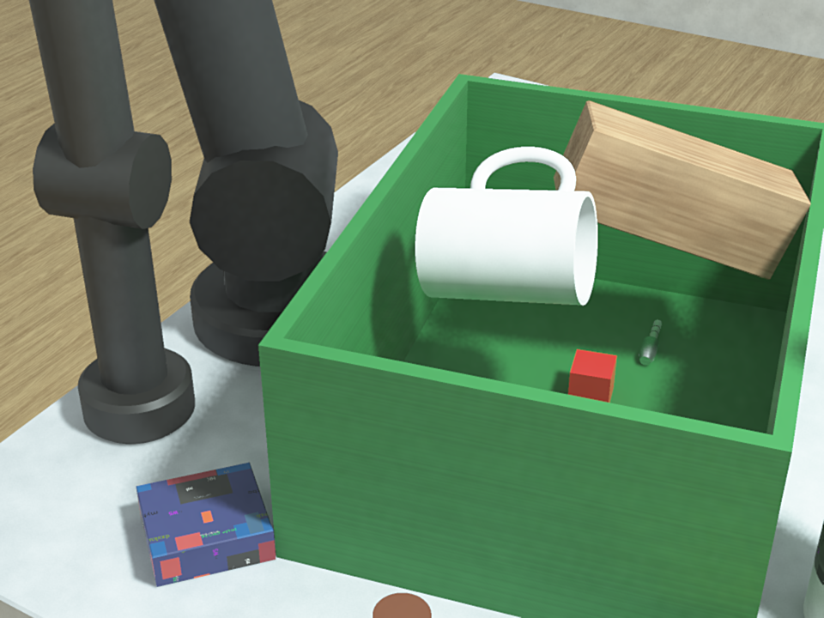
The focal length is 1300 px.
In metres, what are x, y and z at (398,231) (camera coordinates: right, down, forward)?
(-0.010, -0.056, 0.939)

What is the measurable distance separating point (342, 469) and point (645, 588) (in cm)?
19.1

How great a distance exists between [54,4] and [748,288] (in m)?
0.600

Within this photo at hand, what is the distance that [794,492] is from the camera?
89.4cm

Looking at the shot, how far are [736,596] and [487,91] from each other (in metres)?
0.479

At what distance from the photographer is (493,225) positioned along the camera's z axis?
836 mm

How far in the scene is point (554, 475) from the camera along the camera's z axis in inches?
28.72

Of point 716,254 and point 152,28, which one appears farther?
point 152,28

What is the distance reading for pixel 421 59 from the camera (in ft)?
10.369

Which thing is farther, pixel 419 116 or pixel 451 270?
pixel 419 116

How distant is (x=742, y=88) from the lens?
3.018m

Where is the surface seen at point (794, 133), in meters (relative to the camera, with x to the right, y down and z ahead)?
(0.291, -0.133, 0.986)

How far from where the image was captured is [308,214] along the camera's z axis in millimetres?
947

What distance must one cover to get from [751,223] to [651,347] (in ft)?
0.510

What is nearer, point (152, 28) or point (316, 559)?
point (316, 559)

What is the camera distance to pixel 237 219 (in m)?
0.949

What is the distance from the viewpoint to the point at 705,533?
717mm

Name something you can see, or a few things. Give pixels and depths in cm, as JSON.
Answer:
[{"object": "block", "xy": [592, 375], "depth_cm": 95.0}, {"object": "box", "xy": [205, 524], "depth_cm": 83.1}]
